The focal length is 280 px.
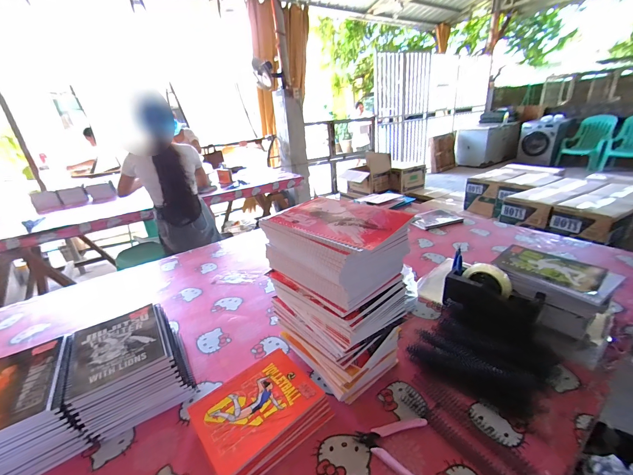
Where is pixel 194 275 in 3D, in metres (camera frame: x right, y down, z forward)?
(-0.433, 0.133, 1.010)

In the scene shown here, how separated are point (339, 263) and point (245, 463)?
0.342 meters

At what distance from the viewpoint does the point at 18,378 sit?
49.1 cm

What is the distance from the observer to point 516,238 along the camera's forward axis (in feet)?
3.562

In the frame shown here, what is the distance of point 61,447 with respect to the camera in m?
0.460

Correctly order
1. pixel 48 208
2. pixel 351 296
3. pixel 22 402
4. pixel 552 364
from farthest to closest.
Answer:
pixel 48 208 > pixel 552 364 > pixel 22 402 > pixel 351 296

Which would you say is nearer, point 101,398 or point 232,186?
point 101,398

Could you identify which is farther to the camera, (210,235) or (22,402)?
(210,235)

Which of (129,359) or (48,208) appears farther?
(48,208)

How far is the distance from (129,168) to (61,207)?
42.09 inches

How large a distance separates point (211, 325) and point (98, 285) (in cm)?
55.3

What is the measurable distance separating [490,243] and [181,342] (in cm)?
109.9

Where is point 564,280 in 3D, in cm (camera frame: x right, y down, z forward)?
(56.6, 9.9, 64.9)

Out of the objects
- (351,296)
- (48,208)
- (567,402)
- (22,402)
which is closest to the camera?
(351,296)

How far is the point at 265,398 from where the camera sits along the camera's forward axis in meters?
0.513

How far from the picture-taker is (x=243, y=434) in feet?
1.508

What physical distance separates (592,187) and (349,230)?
2.673m

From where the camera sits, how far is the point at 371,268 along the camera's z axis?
1.328ft

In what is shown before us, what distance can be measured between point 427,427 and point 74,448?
585 millimetres

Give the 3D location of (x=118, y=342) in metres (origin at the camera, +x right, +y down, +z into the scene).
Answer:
(-0.386, 0.204, 0.556)

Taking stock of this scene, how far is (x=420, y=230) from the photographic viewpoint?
1212mm

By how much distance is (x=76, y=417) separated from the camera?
0.456 m

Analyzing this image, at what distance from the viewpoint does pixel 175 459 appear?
461mm
